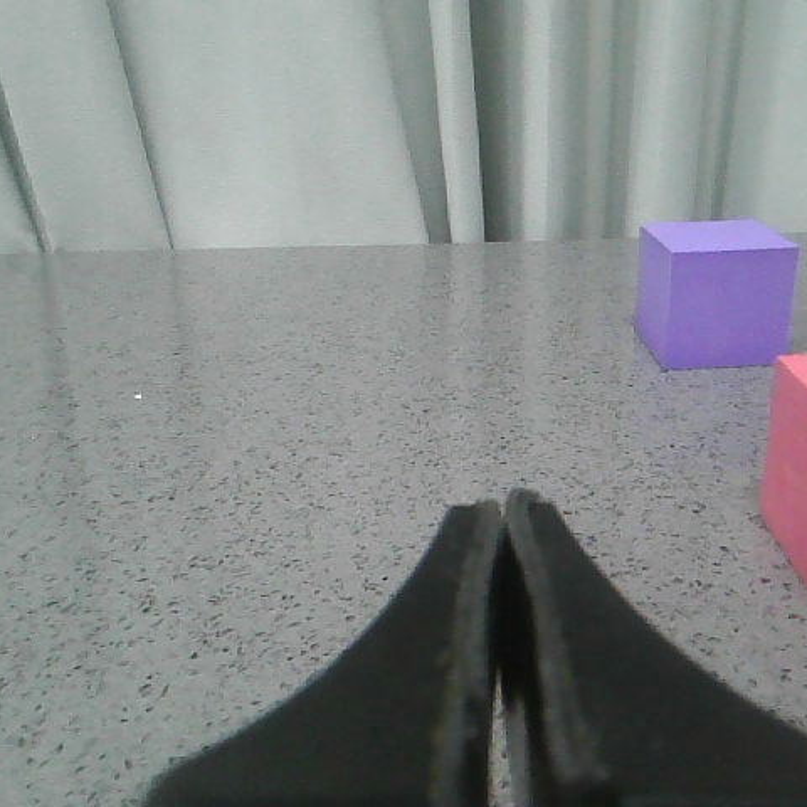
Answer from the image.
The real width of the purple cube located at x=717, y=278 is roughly 8 centimeters.
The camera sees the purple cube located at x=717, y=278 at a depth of 39 centimeters.
